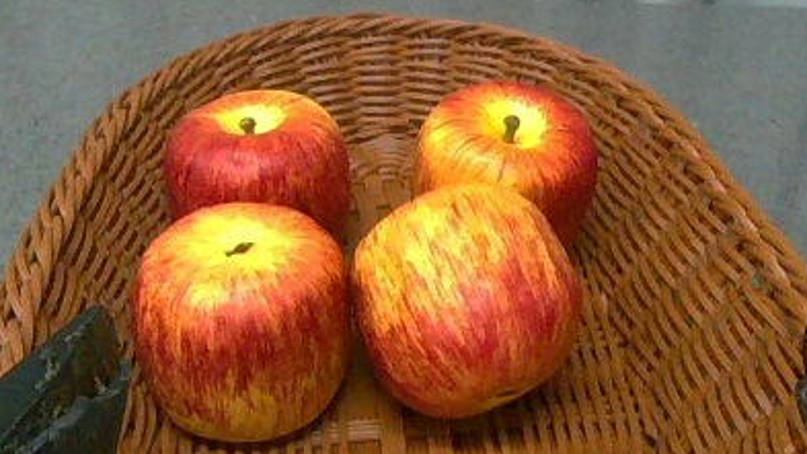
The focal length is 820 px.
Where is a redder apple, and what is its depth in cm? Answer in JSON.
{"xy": [239, 288], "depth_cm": 22.9}
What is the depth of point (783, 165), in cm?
43.2
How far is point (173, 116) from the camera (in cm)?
35.9
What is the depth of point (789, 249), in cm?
25.5
